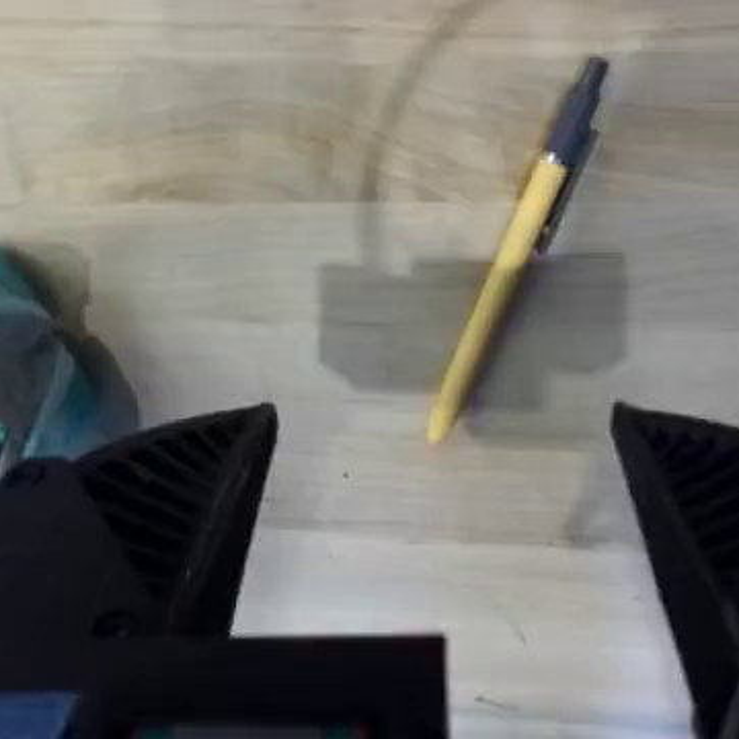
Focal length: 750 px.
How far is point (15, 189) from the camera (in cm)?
29.0
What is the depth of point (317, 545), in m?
0.320
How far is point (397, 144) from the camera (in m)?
0.261
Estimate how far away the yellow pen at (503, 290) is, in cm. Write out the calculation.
True size ≈ 14.6 cm
Opposite edges: (436, 443), (605, 59)
Size in the image = √((605 − 436)² + (443 − 59)²) = 420 px
Depth = focal length × true size ÷ size in the image = 750 × 14.6 ÷ 420 = 26.1 cm
